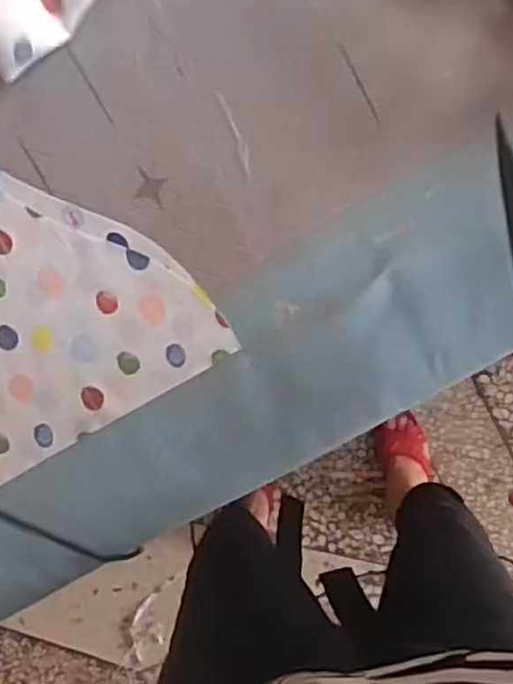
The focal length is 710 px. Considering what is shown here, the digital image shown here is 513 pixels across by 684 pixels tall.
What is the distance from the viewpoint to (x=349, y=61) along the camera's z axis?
52.6cm

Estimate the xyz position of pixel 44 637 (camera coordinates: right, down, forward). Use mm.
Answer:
(-439, 615, 1465)

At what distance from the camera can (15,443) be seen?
0.56 meters

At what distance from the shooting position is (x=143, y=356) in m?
0.55

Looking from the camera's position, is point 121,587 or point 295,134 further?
point 121,587

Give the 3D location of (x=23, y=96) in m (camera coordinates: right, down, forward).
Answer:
(-0.169, -0.178, 0.544)

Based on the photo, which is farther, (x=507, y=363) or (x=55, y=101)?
(x=507, y=363)

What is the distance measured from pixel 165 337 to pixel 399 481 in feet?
2.86

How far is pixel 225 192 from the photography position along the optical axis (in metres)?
0.54

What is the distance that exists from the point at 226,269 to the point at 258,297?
3.2 centimetres

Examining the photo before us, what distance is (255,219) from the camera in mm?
533

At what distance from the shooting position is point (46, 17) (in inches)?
21.11

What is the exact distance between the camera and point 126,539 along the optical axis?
0.55 metres

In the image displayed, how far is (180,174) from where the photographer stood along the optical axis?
54.0cm

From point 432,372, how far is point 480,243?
9.9cm

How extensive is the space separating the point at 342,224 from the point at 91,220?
18.8 centimetres

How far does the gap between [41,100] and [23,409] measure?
0.756 feet

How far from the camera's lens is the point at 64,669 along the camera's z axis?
146.7 centimetres

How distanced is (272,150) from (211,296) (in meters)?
0.12

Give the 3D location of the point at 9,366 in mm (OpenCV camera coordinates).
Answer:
(-189, 20, 558)
